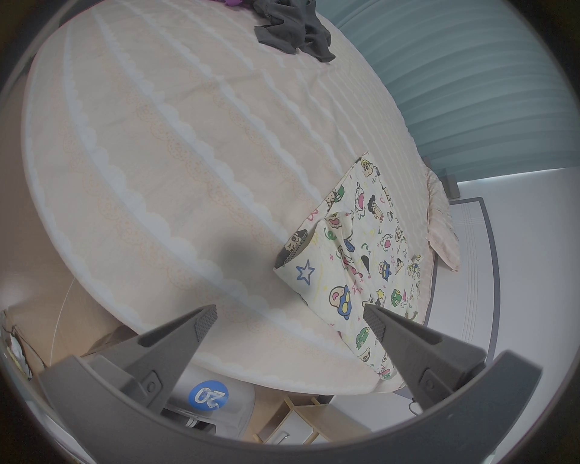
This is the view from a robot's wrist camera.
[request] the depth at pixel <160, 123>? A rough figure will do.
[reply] 10 cm
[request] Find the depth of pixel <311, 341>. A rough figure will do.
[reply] 18 cm
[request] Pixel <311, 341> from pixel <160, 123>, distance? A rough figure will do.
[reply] 30 cm
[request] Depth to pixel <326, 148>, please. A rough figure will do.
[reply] 23 cm
